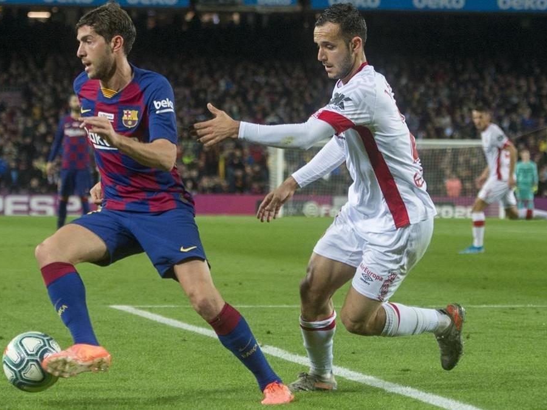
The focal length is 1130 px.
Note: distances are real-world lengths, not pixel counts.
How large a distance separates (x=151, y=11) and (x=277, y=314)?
1187 inches

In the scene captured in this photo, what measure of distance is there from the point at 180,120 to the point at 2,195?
7746mm

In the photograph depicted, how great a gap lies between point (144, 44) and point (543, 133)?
14.1m

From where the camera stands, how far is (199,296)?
17.1 feet

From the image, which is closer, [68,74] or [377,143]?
[377,143]

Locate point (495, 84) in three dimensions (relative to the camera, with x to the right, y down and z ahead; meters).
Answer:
(7.83, -4.27, 39.97)

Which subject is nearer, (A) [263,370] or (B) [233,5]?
(A) [263,370]

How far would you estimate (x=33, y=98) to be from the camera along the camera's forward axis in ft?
118

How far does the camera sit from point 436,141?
107ft

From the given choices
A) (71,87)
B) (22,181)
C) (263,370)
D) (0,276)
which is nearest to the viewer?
(263,370)

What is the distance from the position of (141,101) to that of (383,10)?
29677 mm

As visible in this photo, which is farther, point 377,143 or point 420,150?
point 420,150

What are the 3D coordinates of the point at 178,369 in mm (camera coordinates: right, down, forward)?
(-531, 926, 6350)

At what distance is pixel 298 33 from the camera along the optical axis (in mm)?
41285

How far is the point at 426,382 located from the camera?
597 cm

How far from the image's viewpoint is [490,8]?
1362 inches

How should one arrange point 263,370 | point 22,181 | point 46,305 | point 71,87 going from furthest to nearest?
point 71,87 → point 22,181 → point 46,305 → point 263,370

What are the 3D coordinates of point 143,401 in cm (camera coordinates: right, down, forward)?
(-62, 93, 536)

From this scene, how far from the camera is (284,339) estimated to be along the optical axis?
7.72 metres

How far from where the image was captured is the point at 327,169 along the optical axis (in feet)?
20.3

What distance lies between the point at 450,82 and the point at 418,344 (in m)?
33.6

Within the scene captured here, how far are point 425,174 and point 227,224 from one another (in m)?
8.56

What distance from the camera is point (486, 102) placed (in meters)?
39.0
